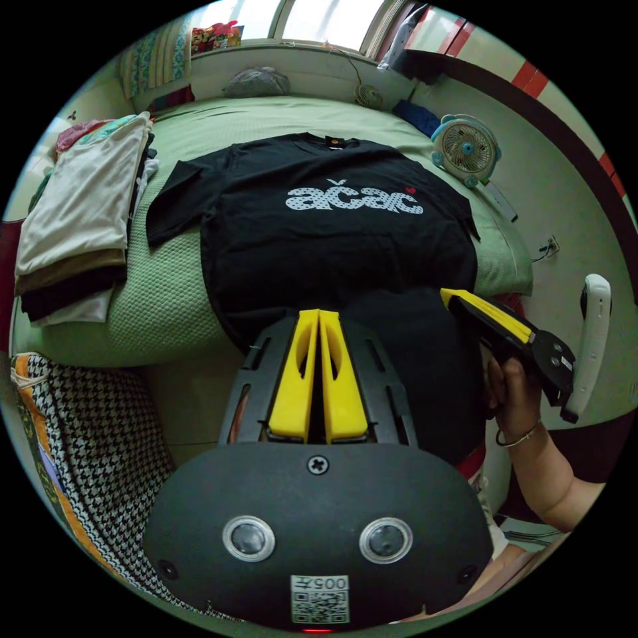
Please report the distance between the lens and the pale green quilted bed at (173,312). Round it.
around 19 centimeters
Measured from the camera, is the spot at pixel (321,189) farther than the spot at pixel (228,271)? (yes/no)
yes
How far is the spot at pixel (331,167) from me, looking through this camera? Round it.
around 28 centimeters
The spot at pixel (333,177) or the spot at pixel (270,189): which one is nearer the camera?
the spot at pixel (270,189)
What's the distance from my viewpoint to the spot at pixel (337,253)? Round it.
around 23 centimeters
What's the depth to the spot at pixel (471,238)? Round it.
around 33 centimeters
Distance between the spot at pixel (337,253) and the pale green quilted bed at (173,312) please
Round it.
around 22 centimeters
